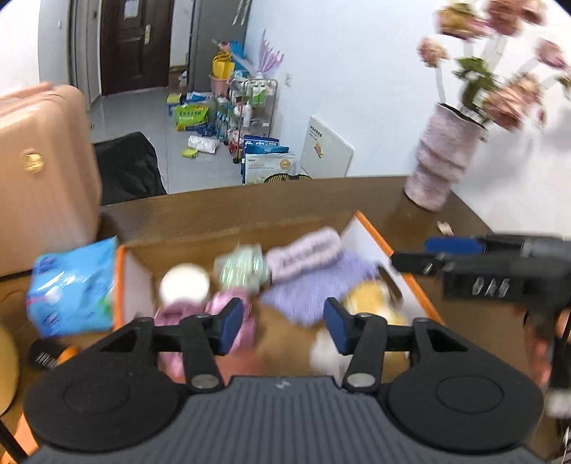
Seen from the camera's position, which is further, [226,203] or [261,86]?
[261,86]

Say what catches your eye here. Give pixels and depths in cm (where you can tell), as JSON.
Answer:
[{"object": "pink suitcase", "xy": [39, 171]}, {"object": "pink garment", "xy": [247, 327]}, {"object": "yellow soft toy", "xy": [371, 303], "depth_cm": 28.7}, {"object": "green-white packet", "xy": [243, 268], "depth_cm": 29.6}, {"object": "purple cloth", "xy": [307, 289], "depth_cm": 30.2}, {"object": "lilac rolled towel", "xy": [303, 250], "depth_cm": 32.5}]

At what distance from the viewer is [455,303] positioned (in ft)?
1.22

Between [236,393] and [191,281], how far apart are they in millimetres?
259

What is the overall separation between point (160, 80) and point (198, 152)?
8.357ft

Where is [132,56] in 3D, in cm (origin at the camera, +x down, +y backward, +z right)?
(-277.0, -285.3, -232.4)

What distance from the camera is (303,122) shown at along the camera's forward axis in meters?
1.46

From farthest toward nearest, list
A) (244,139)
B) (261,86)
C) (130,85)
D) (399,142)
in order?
(130,85) → (244,139) → (261,86) → (399,142)

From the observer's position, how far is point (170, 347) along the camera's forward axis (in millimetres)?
89

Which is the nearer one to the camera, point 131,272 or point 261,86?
point 131,272

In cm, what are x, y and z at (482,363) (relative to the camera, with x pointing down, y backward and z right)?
(3.6, -5.4, 5.7)

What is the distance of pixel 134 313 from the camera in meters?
0.24

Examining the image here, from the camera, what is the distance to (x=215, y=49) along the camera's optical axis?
2.10 m

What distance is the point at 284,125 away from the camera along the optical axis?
1.69 m

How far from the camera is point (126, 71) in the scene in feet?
9.79

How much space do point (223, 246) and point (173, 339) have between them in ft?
0.80

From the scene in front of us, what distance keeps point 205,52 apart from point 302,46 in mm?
1400

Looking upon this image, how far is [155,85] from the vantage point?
337.3 centimetres
